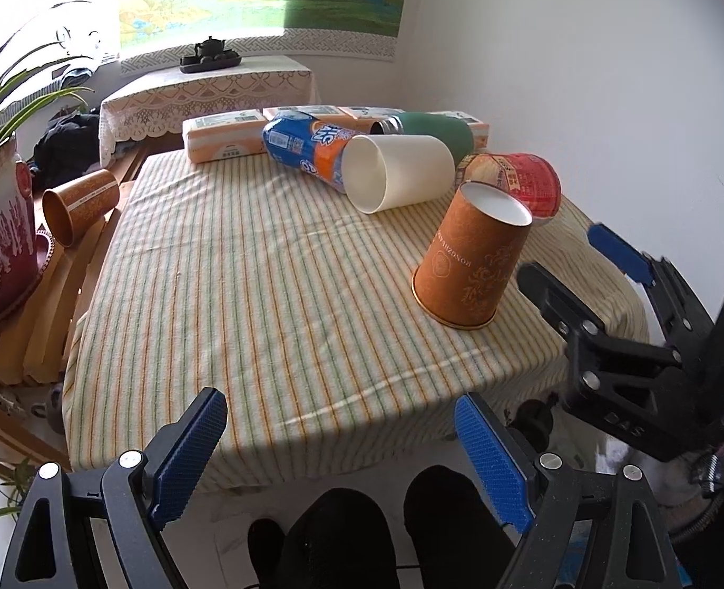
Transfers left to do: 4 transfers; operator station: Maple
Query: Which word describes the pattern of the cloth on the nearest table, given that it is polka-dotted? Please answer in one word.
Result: Striped
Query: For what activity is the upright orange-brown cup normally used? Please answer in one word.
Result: Drinking
Query: From this vantage point, how far off is pixel [400, 430]?
Result: Around 185 mm.
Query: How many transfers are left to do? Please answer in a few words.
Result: 4 transfers
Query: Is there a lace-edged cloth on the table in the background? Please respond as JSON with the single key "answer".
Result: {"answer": "yes"}
